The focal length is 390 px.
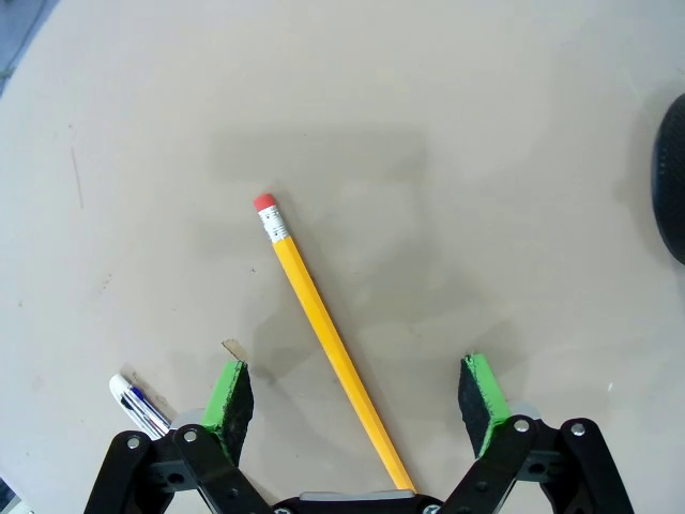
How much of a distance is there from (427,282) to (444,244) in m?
0.01

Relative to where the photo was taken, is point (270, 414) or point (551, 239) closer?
point (551, 239)

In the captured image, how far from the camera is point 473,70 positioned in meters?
0.12

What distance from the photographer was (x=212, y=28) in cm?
12.2

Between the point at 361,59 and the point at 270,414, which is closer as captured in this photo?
the point at 361,59

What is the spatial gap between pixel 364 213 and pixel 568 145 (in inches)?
3.15

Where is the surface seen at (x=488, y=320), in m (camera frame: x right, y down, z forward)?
(0.056, 0.022, 0.140)

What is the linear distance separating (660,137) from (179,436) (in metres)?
0.20

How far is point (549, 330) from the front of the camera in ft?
0.45

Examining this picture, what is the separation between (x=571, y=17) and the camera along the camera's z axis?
10.7 cm

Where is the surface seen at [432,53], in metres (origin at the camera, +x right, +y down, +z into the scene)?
(0.031, -0.072, 0.118)

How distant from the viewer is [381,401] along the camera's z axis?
6.03 inches

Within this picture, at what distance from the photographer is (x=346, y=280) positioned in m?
0.14

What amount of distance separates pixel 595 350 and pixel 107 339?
0.731 ft

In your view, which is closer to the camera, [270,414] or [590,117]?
[590,117]

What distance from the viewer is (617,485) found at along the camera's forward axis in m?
0.06

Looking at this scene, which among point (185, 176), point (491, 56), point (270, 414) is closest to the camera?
point (491, 56)

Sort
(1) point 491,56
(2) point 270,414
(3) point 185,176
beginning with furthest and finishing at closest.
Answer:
(2) point 270,414, (3) point 185,176, (1) point 491,56

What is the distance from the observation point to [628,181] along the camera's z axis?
11.9 cm

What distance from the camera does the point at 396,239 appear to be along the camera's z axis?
13.6 cm

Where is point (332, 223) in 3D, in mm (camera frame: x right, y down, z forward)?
(-3, -14, 137)

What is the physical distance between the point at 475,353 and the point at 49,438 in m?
0.28

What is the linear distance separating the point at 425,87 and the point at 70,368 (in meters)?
0.22
